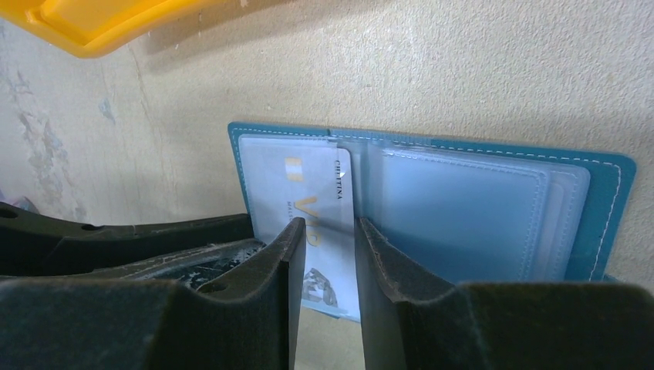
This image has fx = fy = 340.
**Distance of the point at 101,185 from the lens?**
27.9 centimeters.

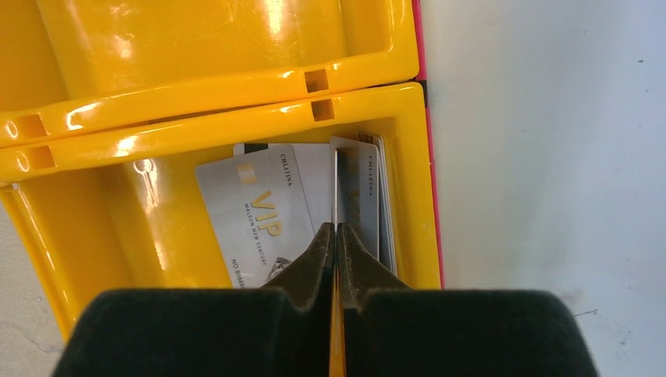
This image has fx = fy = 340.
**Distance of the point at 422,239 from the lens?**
13.1 centimeters.

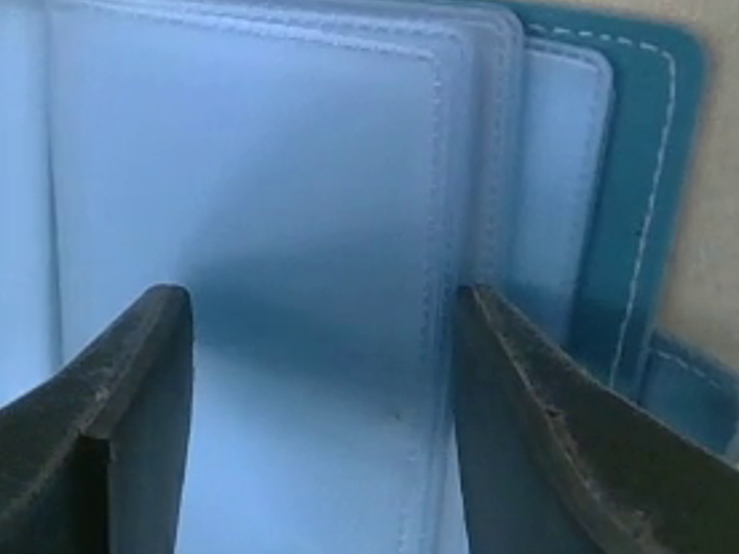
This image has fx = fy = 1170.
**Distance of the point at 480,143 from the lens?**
14.5 centimeters.

